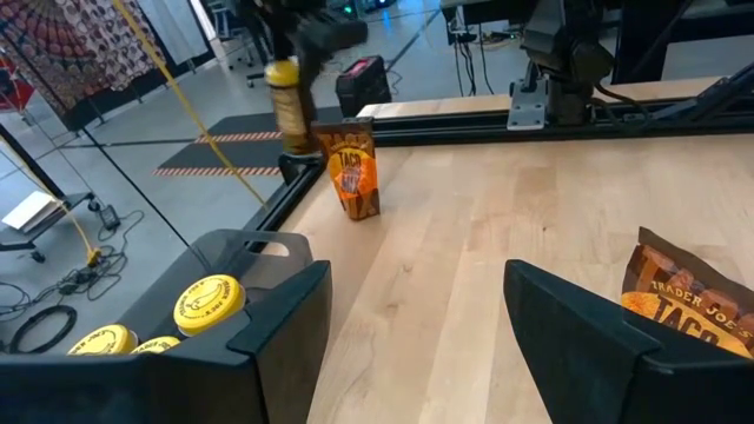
approach-axis distance from the jaw tips to the taco mix packet at [346, 141] (cm): 35.9
the taco mix packet at [346, 141] left-right relation to gripper: left
